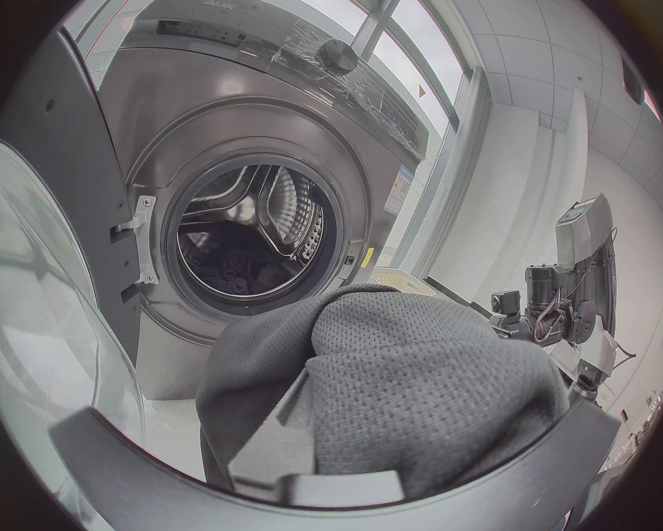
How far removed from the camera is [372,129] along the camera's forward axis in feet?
0.852

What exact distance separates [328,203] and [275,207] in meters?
0.288

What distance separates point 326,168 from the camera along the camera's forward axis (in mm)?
270

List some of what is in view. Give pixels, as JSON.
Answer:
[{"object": "cloth", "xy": [407, 388]}]

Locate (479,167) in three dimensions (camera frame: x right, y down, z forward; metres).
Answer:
(1.888, -1.232, 1.686)

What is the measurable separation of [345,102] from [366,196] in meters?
0.175

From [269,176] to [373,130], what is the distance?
13.07 inches

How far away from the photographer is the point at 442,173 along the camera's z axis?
62.57 inches

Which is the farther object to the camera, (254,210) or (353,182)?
(254,210)

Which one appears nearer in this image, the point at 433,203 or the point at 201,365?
the point at 201,365

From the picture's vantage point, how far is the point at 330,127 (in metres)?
0.230

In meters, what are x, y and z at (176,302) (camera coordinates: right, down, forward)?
(-0.252, 0.062, 0.235)

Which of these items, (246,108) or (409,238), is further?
(409,238)

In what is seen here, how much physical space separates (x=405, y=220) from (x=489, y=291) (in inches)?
57.85

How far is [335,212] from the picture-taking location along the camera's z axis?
1.047 ft

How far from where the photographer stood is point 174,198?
0.566 ft

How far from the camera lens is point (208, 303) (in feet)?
0.923

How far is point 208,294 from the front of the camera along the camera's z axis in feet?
1.008
